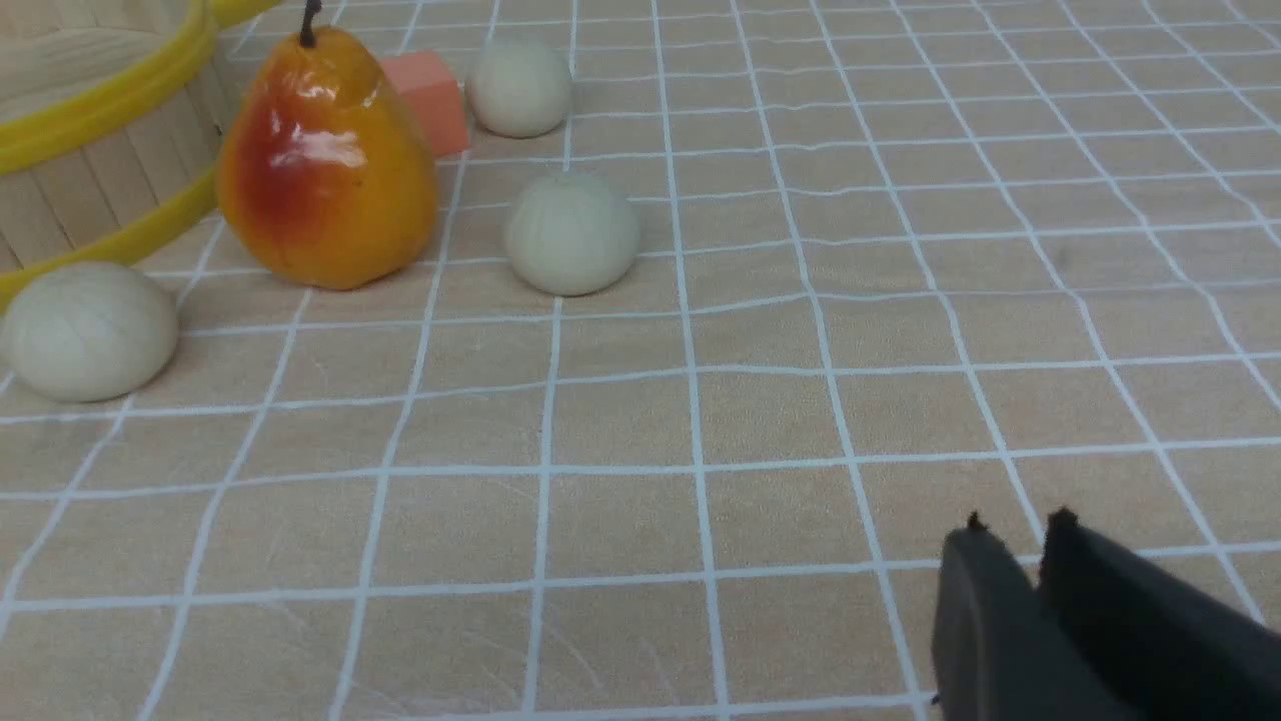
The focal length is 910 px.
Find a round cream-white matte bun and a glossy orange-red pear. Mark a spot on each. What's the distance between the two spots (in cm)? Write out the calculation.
Round cream-white matte bun: pixel (570, 234), depth ≈ 33.5 cm
Glossy orange-red pear: pixel (324, 164), depth ≈ 31.8 cm
Difference across the image ≈ 8.7 cm
Depth difference = 33.5 - 31.8 = 1.7 cm
Total distance = sqrt(difference across the image^2 + depth difference^2) = sqrt(8.7^2 + 1.7^2) = 8.9 cm
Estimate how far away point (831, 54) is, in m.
0.512
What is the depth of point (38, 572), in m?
0.260
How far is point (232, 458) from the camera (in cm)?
29.2
